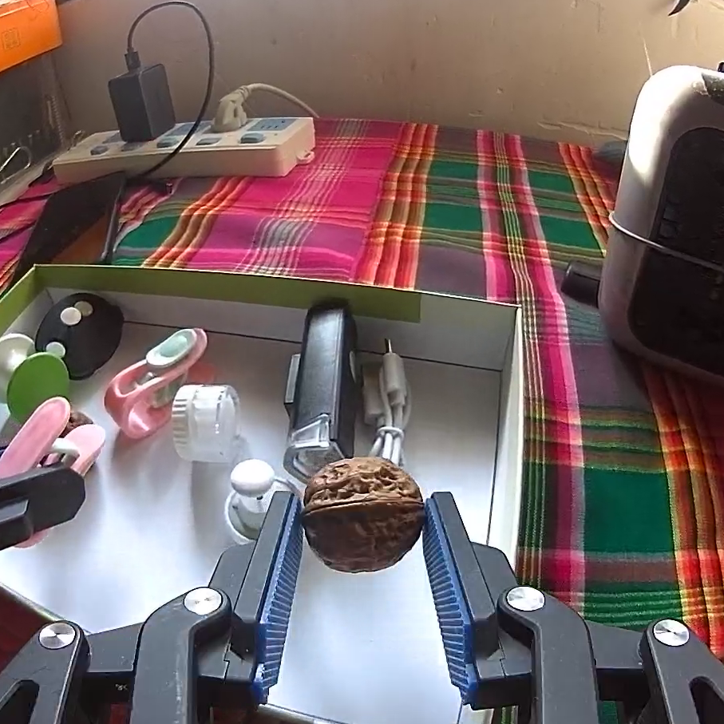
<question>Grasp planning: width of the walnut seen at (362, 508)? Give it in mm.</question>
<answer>28mm</answer>
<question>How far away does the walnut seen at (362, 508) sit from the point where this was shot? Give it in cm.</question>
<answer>10.8cm</answer>
